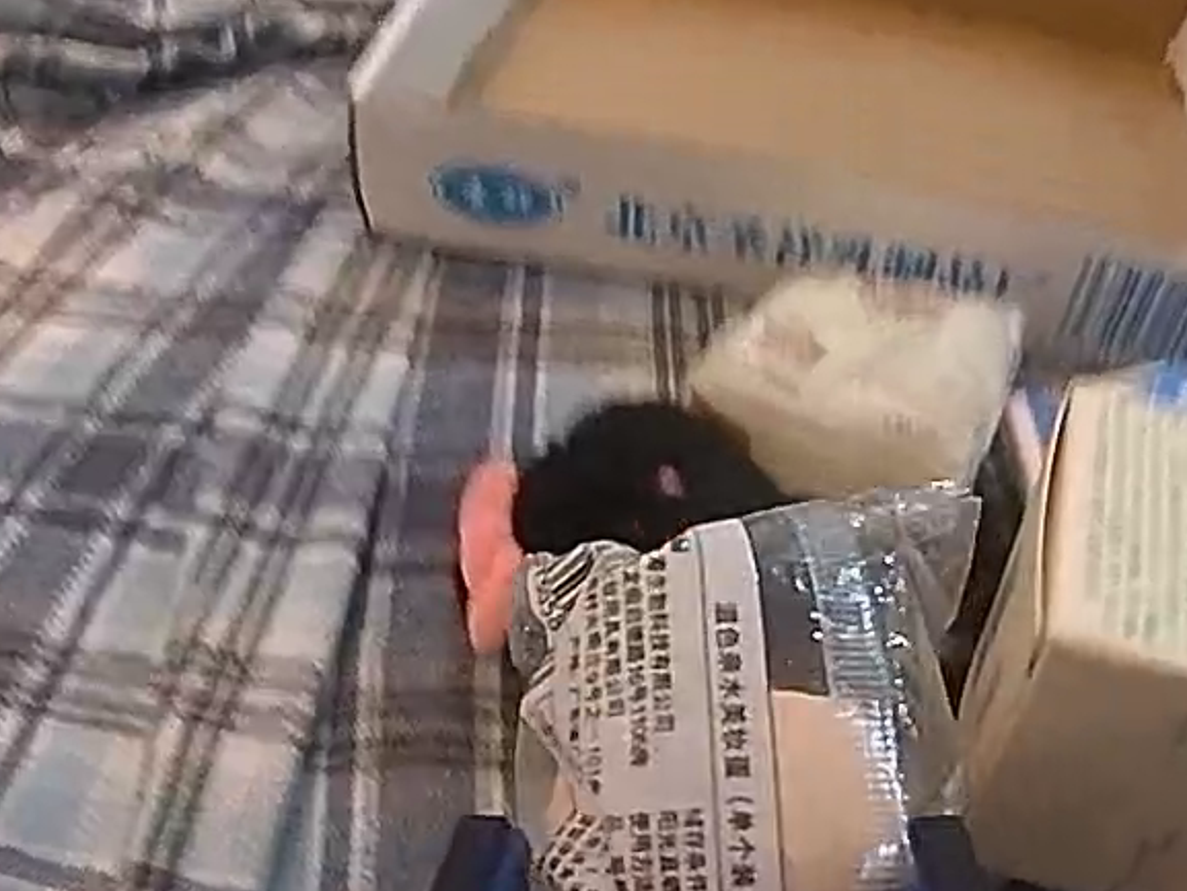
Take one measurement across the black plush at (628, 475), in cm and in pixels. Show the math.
True size ≈ 3.9 cm
Opposite edges: (519, 480), (761, 470)
Size in pixels = √((761 - 519)² + (480 - 470)²) = 242 px
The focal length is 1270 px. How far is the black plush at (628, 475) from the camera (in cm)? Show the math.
Depth = focal length · true size / size in pixels = 1270 · 3.9 / 242 = 20.5 cm
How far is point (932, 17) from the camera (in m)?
0.408
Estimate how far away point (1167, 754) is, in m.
0.148
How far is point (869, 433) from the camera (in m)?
0.222
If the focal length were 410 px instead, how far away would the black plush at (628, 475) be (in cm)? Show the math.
Depth = focal length · true size / size in pixels = 410 · 3.9 / 242 = 6.6 cm
